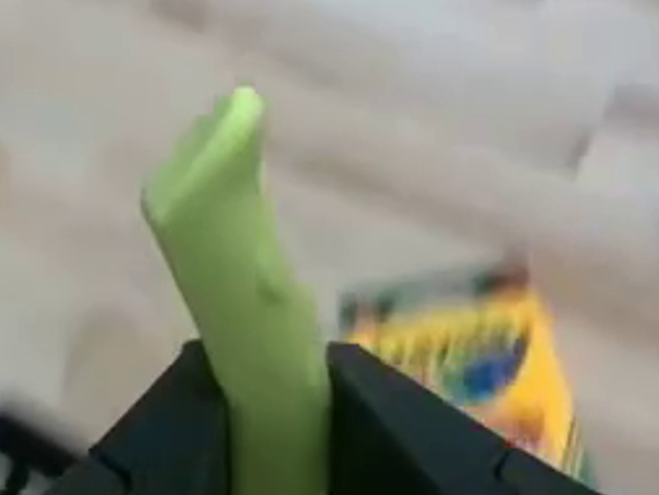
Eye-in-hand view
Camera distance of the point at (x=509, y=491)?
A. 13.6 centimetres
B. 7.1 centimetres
B
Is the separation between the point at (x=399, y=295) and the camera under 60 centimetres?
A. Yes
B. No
A
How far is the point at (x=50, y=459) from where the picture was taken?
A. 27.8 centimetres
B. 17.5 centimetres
A
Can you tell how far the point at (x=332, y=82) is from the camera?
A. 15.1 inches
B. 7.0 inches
A
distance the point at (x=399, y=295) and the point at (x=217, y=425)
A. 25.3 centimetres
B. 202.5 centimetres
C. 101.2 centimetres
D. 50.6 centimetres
A
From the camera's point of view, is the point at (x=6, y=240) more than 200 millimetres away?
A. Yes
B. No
A
